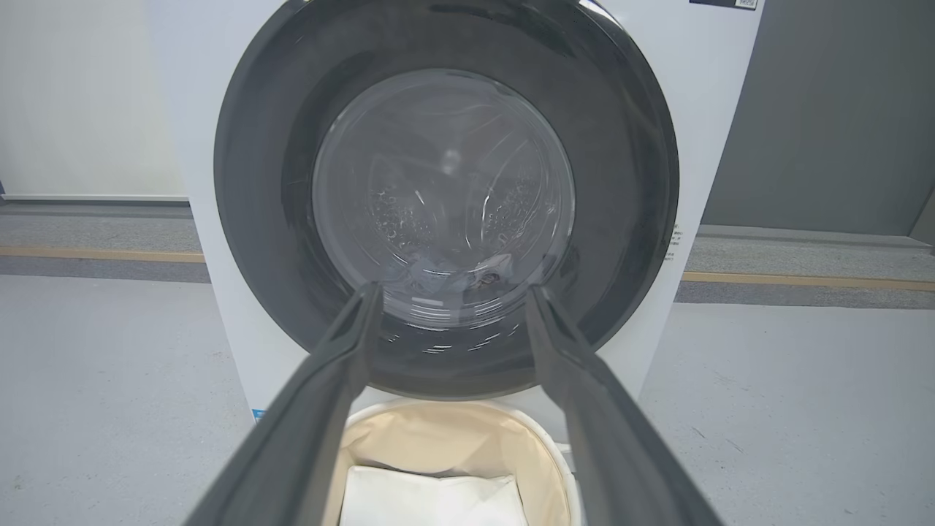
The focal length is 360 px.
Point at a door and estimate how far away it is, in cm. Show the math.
Location: (621, 183)
Opposite edges: (216, 199), (677, 199)
Size in the image = 677 − 216 = 461 px
Actual size ≈ 50.2 cm
Depth = focal length × actual size / size in the image = 360 × 50.2 / 461 = 39.2 cm
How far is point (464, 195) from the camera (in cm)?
44.4
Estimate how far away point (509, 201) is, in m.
0.44
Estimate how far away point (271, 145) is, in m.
0.37
